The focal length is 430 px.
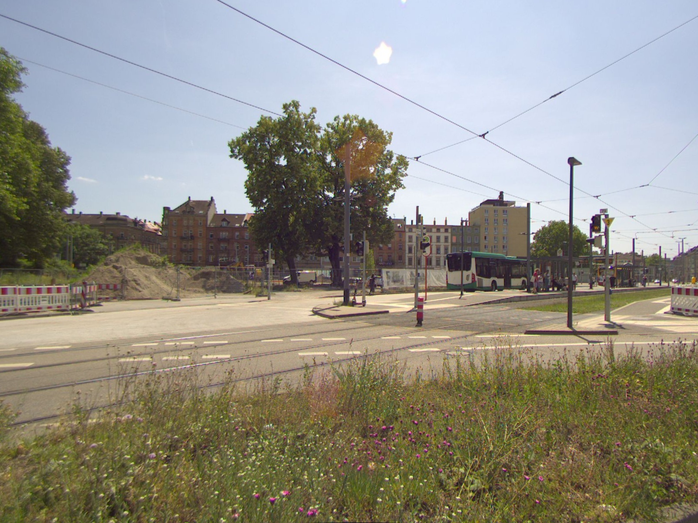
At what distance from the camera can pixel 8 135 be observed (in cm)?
2971

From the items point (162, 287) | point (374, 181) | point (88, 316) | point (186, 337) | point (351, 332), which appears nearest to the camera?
point (186, 337)

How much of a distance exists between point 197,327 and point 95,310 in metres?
9.22

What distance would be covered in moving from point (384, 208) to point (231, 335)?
1767 inches

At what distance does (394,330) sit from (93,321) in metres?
9.17

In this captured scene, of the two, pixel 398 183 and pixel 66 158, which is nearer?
pixel 66 158

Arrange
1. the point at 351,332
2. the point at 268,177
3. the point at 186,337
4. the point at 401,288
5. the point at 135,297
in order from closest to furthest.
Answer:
the point at 186,337, the point at 351,332, the point at 135,297, the point at 401,288, the point at 268,177

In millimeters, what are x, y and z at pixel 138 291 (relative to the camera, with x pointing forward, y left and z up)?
(29522, 14258, -1980)

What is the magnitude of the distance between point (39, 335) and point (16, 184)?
31.5 meters

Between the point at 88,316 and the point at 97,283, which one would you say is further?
the point at 97,283

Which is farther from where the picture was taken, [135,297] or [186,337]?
[135,297]

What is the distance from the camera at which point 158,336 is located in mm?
10046

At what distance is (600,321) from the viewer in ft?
43.2

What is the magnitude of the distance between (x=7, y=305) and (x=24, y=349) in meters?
10.3

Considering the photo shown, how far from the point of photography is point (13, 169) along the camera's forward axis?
95.0 ft

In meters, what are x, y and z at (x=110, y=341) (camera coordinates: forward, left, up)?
(9.20, 5.05, -1.62)

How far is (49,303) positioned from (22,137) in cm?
1936

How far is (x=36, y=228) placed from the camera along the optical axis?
119 ft

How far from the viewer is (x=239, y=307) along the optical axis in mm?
18667

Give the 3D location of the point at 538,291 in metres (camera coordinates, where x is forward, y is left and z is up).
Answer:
(29.00, -12.90, -1.96)

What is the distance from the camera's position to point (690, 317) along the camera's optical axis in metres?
14.4

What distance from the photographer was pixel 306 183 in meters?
44.7

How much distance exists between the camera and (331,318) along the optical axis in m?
13.8
